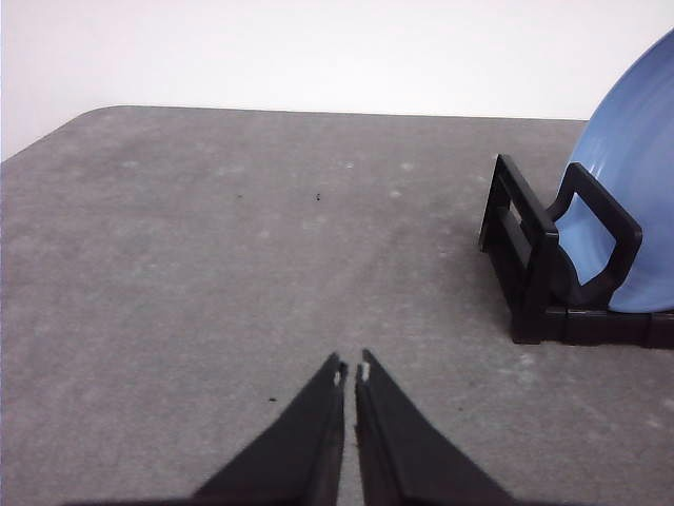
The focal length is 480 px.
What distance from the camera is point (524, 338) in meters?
0.301

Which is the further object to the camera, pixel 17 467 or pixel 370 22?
pixel 370 22

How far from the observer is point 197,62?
0.678 m

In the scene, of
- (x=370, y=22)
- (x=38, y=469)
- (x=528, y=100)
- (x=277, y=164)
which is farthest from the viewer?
(x=528, y=100)

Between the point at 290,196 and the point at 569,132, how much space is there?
41.6 centimetres

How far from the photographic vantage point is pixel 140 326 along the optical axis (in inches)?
12.10

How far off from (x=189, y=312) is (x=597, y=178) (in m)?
0.320

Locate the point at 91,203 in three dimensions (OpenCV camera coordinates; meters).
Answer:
(-0.242, -0.045, 0.448)

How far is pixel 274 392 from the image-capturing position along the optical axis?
264 mm

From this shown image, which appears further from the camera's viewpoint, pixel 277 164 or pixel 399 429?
pixel 277 164

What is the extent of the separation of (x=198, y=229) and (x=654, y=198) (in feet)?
1.151

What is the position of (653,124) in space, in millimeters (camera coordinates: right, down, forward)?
(220, -93, 350)

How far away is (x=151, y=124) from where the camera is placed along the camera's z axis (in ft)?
2.118

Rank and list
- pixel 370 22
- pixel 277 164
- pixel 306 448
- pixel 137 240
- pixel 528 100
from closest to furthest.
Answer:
pixel 306 448
pixel 137 240
pixel 277 164
pixel 370 22
pixel 528 100

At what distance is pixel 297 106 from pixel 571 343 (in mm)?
532

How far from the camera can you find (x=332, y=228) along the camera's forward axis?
1.382ft

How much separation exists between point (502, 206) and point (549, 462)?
19.4 centimetres

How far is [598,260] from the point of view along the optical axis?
0.336 m

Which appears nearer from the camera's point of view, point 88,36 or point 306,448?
point 306,448

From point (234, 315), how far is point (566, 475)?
0.211 metres

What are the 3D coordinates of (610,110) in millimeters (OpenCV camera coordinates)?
(201, -110, 373)

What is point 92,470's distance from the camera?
0.732 feet

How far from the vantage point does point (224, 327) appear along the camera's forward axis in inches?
12.14
